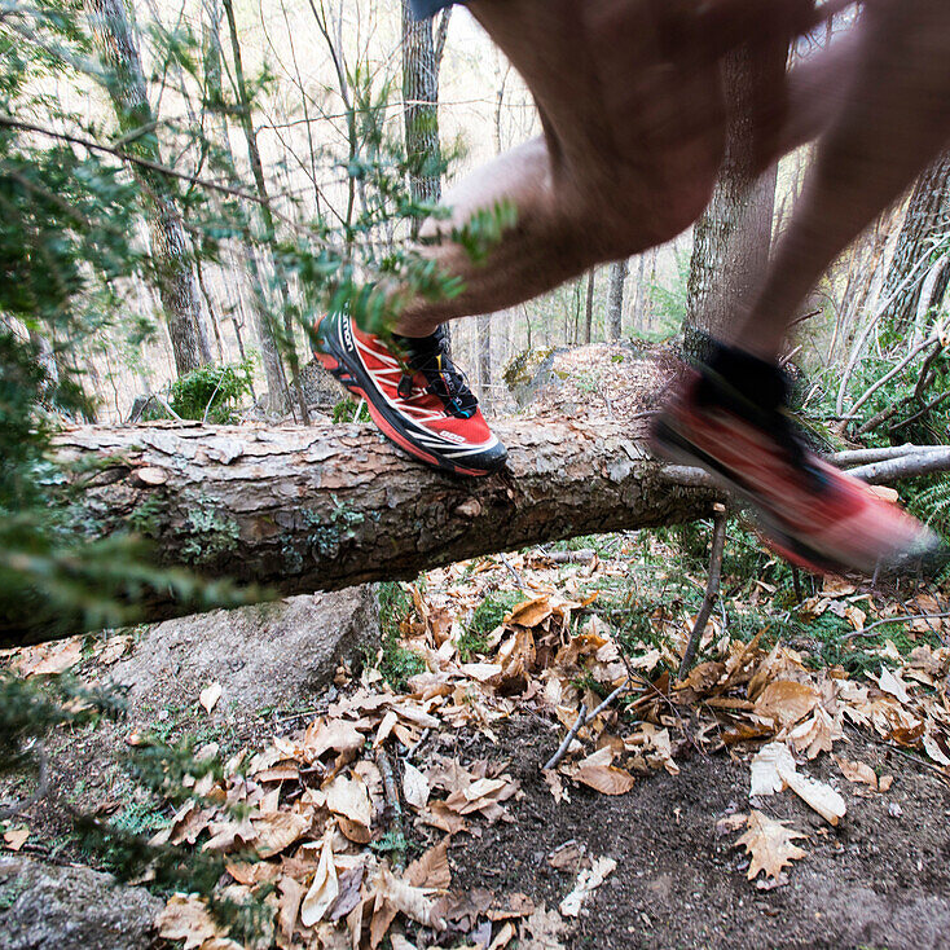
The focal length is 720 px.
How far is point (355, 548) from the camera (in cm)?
65.3
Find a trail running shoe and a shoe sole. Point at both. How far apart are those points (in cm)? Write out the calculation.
Trail running shoe: pixel (786, 474), depth ≈ 62.4 cm
Shoe sole: pixel (777, 533), depth ≈ 65.4 cm
Offset across the image ≈ 5.3 cm
Depth offset = 65.4 − 62.4 = 3.0 cm
Distance = √(offset across the image² + depth offset²) = √(5.3² + 3.0²) = 6.1 cm
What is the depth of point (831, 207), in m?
0.54
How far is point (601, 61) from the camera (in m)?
0.46
